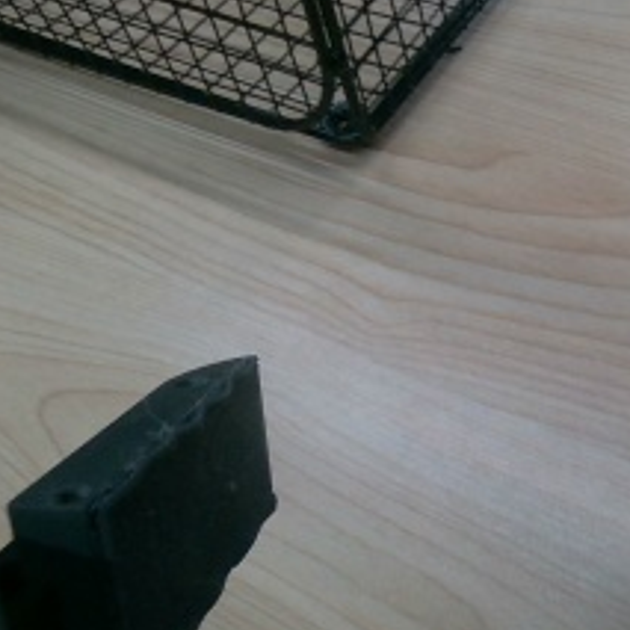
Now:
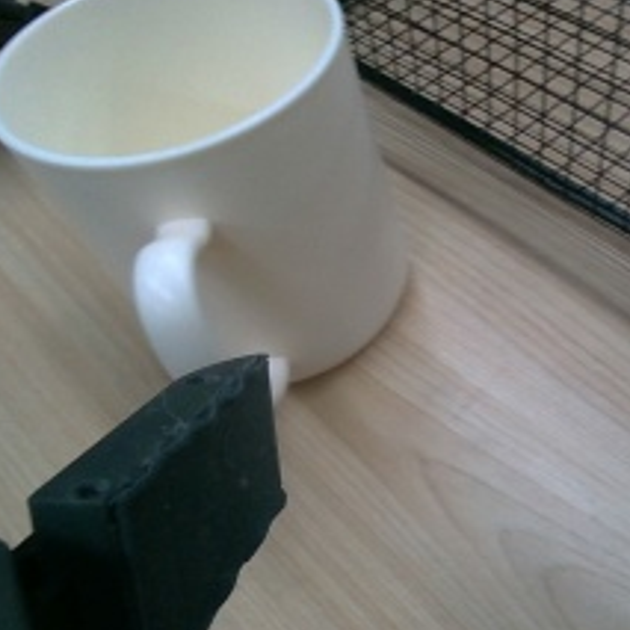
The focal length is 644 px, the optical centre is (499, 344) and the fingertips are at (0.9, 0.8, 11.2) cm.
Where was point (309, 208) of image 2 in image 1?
out of view
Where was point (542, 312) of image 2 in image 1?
out of view
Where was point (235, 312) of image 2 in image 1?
out of view
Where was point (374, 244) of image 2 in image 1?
out of view
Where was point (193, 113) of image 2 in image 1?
out of view
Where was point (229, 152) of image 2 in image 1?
out of view
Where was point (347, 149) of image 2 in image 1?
out of view
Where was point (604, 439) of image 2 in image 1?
[35, 243]
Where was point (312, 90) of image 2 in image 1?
out of view
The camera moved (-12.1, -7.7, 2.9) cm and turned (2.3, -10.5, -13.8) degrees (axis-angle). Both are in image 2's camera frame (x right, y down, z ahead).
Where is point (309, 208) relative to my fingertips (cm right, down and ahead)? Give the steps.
Same point in image 1: out of view, so can't triangulate
Estimated depth: about 15.2 cm
Right of the camera = (x - centre x) * depth / focal length = (309 - 499) * 15.2 / 644 = -4.5 cm
Down from the camera = (y - centre y) * depth / focal length = (208 - 344) * 15.2 / 644 = -3.2 cm
From the fingertips = (right, down, depth) - fingertips = (-4.5, -3.2, 15.2) - (0.9, 0.8, 11.2) = (-5.4, -4.0, 4.0) cm
Between the fingers? no
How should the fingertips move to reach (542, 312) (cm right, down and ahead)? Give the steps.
Same point in image 1: out of view, so can't triangulate
Estimated depth: about 20.9 cm
Right of the camera = (x - centre x) * depth / focal length = (542 - 499) * 20.9 / 644 = 1.4 cm
Down from the camera = (y - centre y) * depth / focal length = (312 - 344) * 20.9 / 644 = -1.0 cm
From the fingertips = (right, down, depth) - fingertips = (1.4, -1.0, 20.9) - (0.9, 0.8, 11.2) = (0.5, -1.8, 9.7) cm
Between the fingers? no
